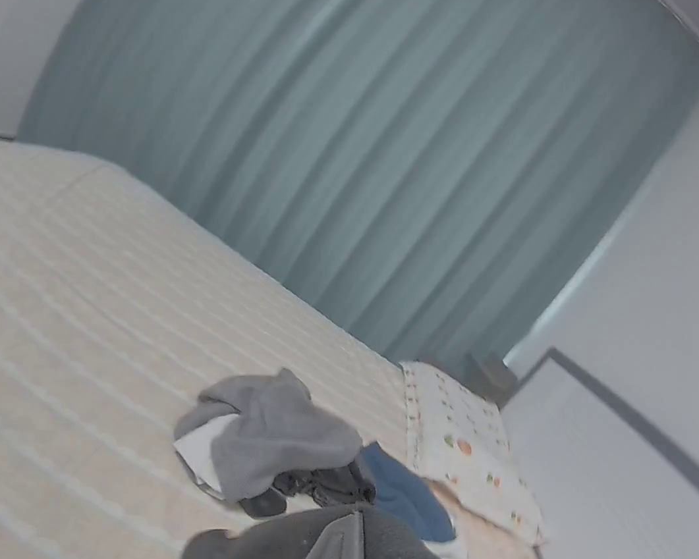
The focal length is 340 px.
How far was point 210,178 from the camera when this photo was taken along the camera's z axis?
5.368ft

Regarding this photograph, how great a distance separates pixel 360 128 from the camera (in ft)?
5.003

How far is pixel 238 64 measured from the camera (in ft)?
5.091

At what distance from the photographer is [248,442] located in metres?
0.372

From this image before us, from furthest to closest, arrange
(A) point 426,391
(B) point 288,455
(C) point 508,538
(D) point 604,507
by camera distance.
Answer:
1. (A) point 426,391
2. (C) point 508,538
3. (D) point 604,507
4. (B) point 288,455

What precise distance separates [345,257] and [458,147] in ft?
2.350

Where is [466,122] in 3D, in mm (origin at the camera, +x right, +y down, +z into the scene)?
(510, -724, 1464)

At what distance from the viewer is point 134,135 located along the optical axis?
1660 mm

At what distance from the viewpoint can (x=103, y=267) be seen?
2.126 feet

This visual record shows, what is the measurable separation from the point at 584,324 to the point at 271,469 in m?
1.300

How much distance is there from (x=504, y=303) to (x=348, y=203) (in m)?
0.883

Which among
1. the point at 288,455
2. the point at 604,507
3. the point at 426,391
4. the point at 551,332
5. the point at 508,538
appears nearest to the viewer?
the point at 288,455

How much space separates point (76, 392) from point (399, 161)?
1457 mm

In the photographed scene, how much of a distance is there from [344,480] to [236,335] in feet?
1.448

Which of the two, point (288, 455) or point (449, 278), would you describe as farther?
point (449, 278)

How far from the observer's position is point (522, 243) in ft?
4.935

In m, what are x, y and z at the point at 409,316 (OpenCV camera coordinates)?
(0.283, 0.170, 1.599)

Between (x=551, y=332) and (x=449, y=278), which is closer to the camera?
(x=551, y=332)

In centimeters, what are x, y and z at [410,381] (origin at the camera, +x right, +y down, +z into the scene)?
(21.4, 35.2, 114.2)

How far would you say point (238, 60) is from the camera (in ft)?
5.084

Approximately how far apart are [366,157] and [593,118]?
1.112m

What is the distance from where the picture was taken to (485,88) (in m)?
1.432

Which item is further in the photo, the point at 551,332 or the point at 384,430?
the point at 551,332
